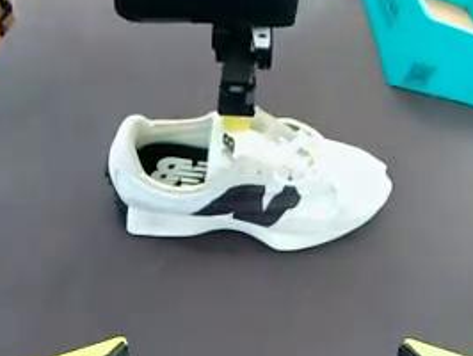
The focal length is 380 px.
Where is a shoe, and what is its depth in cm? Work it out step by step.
Position in the image: (278, 182)
Edge pixels: (243, 232), (256, 115)
Span in the image = sqrt((256 - 243)**2 + (232 - 115)**2) = 118 px
Real span ~ 11.3 cm
Distance = focal length * real span / span in the image = 380 * 11.3 / 118 = 36.4 cm
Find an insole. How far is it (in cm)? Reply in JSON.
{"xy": [178, 164], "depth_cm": 36.5}
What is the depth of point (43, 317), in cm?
31.7
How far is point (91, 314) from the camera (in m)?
0.329
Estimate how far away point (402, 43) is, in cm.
48.4
